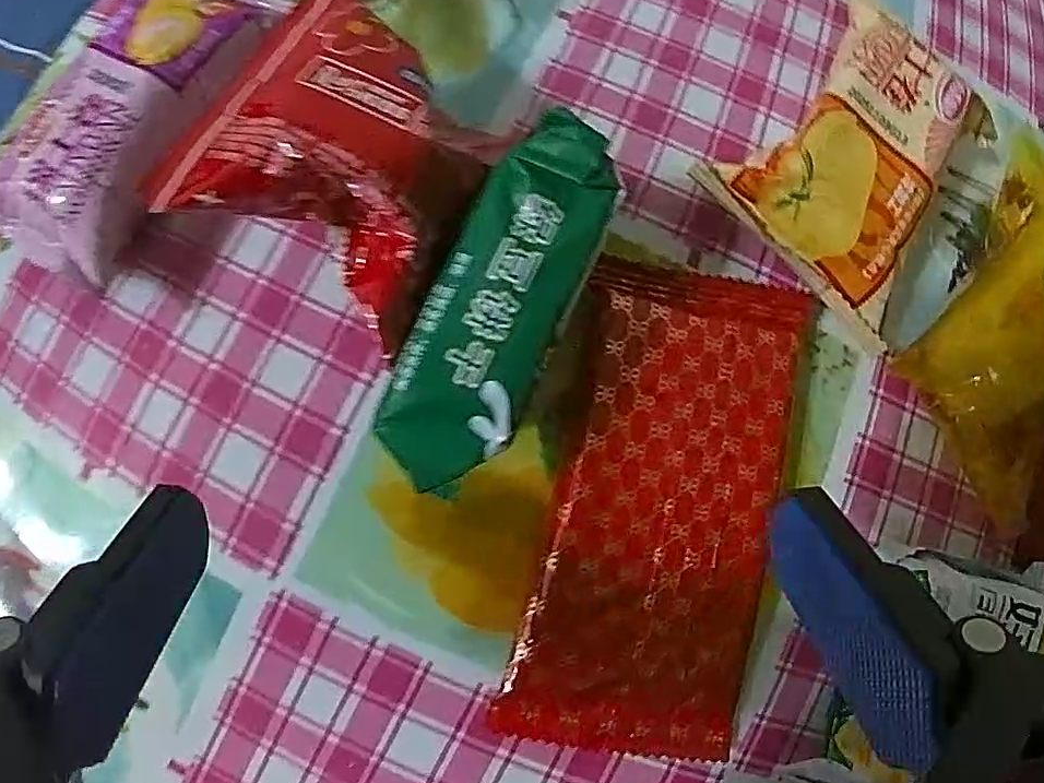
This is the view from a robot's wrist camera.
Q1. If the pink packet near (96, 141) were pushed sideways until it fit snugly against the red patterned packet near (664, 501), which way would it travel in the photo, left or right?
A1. right

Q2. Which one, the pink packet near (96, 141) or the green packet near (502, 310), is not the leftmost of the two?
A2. the green packet

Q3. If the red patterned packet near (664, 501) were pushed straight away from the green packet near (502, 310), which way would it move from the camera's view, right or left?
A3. right

